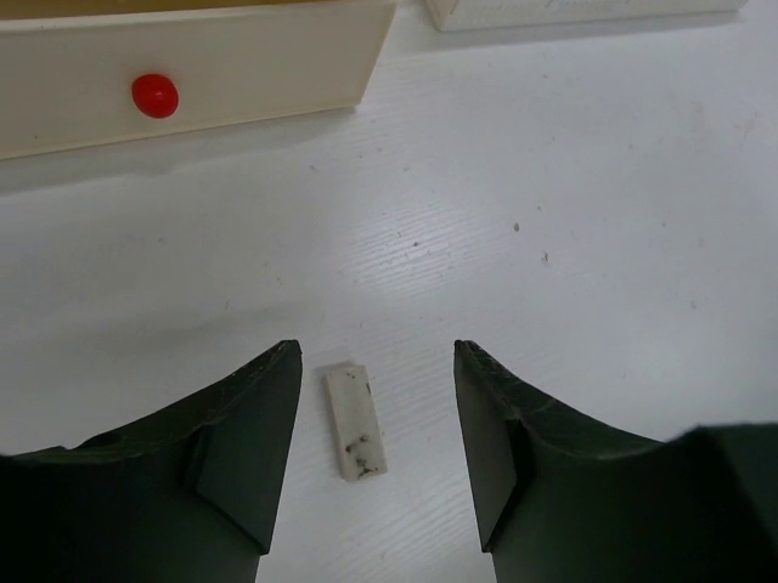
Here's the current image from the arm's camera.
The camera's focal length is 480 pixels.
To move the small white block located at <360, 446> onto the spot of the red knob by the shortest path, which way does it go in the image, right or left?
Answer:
left
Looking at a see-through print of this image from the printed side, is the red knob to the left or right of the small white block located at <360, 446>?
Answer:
left
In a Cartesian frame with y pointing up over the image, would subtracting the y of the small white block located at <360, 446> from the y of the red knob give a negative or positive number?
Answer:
positive
